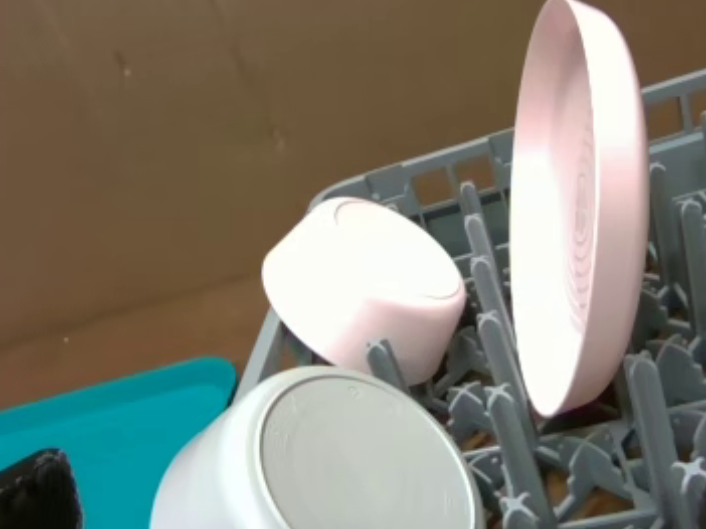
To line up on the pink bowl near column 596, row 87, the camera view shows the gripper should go up.
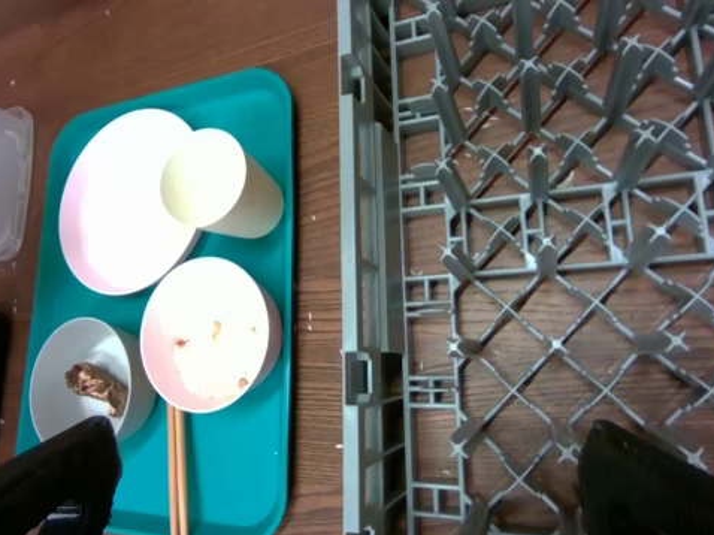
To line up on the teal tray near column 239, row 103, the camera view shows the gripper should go up.
